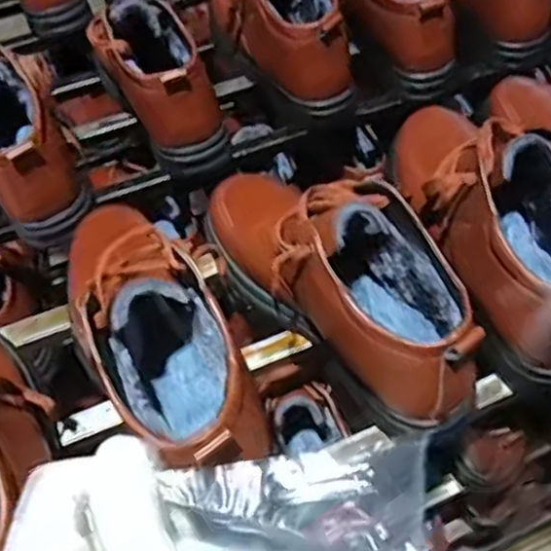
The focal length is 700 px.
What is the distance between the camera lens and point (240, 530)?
32.5cm

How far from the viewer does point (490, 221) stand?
47.5 cm

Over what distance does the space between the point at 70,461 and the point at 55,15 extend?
2.677 ft

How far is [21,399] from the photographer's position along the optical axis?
1.674 ft

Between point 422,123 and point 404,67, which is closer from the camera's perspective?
point 422,123

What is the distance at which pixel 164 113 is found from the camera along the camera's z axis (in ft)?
2.351

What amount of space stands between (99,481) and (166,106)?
0.479 metres

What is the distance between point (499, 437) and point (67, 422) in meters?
0.382

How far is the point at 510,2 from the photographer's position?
31.40 inches

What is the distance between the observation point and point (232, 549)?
1.071ft

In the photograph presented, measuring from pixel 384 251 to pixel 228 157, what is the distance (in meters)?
0.340

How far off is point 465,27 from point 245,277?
43.5 cm

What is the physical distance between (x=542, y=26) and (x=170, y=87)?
44.9 centimetres

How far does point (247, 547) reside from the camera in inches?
12.86

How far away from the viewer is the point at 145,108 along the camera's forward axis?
2.397ft

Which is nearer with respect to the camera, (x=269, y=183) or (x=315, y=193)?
(x=315, y=193)

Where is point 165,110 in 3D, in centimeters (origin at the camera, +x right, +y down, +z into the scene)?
(-11.0, -16.6, 71.3)

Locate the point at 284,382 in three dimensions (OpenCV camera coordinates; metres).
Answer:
(0.010, 0.108, 0.709)

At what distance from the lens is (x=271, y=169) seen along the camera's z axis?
0.975 meters

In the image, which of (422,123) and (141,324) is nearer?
(141,324)

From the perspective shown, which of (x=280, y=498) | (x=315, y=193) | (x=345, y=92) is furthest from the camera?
(x=345, y=92)

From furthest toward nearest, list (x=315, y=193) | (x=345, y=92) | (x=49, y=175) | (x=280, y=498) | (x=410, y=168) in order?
1. (x=345, y=92)
2. (x=49, y=175)
3. (x=410, y=168)
4. (x=315, y=193)
5. (x=280, y=498)

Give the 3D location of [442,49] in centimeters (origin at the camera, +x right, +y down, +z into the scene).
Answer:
(18.9, -25.6, 77.7)
